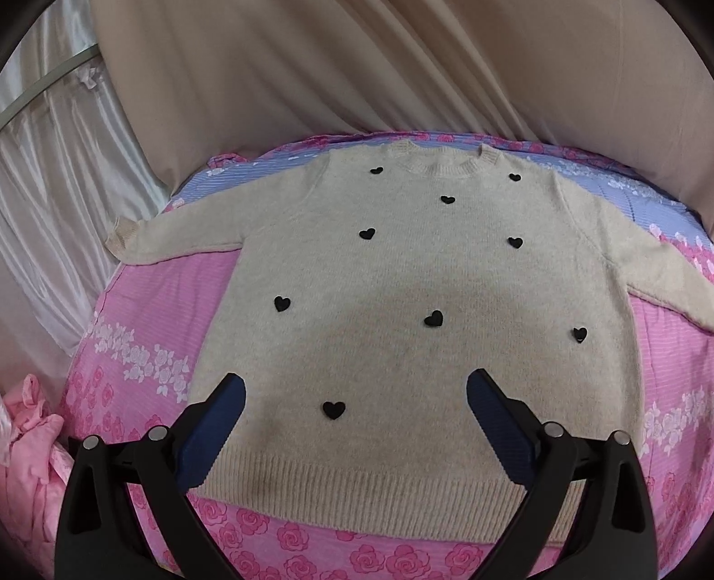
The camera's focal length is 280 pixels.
Check whether the surface at <310, 505> lies at a greater depth than the surface at <281, 348>. Reply YES or NO. Answer: NO
Check whether the surface at <289, 111> lies at a greater depth than the surface at <418, 407>. Reply YES or NO. Answer: YES
Check whether the surface at <117, 303> lies at a greater depth than the surface at <454, 285>. Reply YES or NO. Answer: YES
Straight-line distance, the surface at <418, 407> to the surface at <281, 348>, in centimeters? Reply in plain English. Answer: I'd say 14.2 centimetres.
How far from the camera would you say the surface at <457, 165> is, in centimeters? Reply in plain English. Answer: Approximately 38.2 centimetres.
